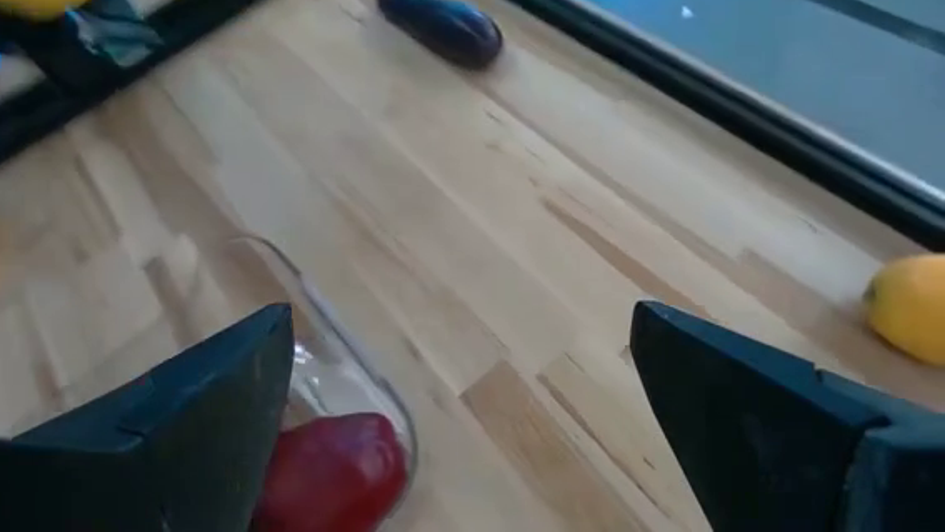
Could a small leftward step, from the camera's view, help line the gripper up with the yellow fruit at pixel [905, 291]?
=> no
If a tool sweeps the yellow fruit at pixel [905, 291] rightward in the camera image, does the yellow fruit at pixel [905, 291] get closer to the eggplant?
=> no
